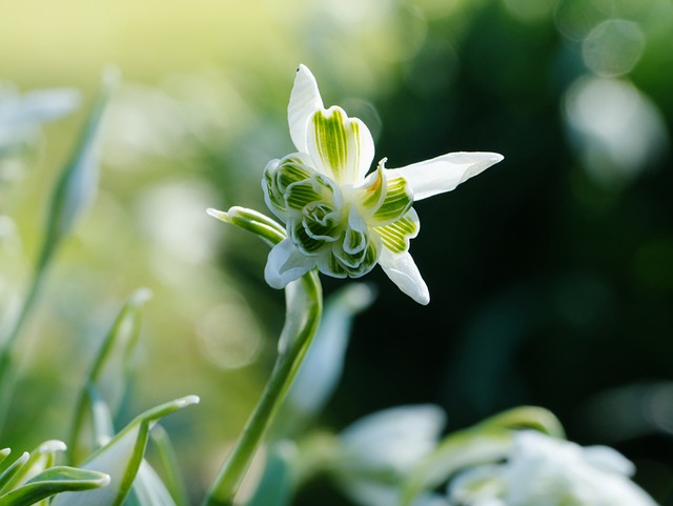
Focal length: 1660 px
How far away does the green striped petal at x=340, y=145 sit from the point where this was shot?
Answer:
The depth of the green striped petal at x=340, y=145 is 17.5 cm.
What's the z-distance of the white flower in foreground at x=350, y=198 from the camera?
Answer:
The white flower in foreground at x=350, y=198 is at a depth of 17.3 cm.
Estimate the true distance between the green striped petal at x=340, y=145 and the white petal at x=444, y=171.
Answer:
Measured point to point, the green striped petal at x=340, y=145 and the white petal at x=444, y=171 are 1.1 cm apart.
